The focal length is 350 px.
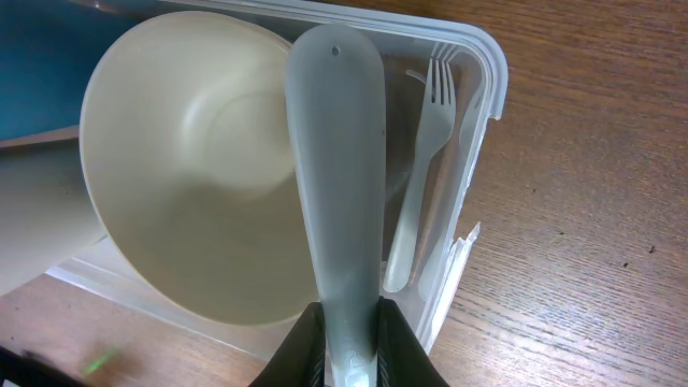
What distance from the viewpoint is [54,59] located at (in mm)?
184

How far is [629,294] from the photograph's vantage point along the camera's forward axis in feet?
0.736

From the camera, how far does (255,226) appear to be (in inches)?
9.83

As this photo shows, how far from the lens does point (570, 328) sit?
0.243 meters

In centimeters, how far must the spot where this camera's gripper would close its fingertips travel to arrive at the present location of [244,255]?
15.6

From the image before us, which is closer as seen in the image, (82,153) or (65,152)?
(82,153)

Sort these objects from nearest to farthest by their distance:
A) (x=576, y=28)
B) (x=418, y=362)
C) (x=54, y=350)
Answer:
1. (x=418, y=362)
2. (x=576, y=28)
3. (x=54, y=350)

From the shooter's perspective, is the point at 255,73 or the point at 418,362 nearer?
the point at 418,362

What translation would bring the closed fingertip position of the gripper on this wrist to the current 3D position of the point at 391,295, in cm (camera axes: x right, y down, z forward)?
(4.1, 4.8, 18.5)

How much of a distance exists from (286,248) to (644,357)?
25.3 centimetres

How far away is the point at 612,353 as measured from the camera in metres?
0.240

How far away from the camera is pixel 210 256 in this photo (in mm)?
232

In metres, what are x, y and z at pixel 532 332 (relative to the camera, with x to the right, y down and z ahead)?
(0.140, 0.103, 0.253)

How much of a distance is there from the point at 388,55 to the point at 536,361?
0.247m

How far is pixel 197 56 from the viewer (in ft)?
0.640

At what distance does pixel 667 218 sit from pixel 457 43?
7.24 inches

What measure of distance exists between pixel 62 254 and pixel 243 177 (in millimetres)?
124

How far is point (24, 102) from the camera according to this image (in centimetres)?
17.7

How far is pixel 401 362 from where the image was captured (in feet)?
0.207

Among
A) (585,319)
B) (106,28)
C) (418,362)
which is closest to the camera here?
(418,362)

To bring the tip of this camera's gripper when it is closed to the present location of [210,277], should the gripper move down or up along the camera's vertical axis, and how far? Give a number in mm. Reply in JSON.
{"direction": "down", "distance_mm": 20}

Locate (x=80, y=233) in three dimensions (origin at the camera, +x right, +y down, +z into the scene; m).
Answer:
(-0.171, 0.027, 0.227)

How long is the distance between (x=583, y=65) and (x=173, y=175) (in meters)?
0.262

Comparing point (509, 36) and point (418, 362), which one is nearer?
point (418, 362)

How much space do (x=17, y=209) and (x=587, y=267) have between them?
1.125ft

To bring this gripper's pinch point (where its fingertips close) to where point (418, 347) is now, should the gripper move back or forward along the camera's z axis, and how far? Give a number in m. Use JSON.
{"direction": "back", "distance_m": 0.027}

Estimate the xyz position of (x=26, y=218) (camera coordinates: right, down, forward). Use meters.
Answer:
(-0.175, 0.015, 0.192)
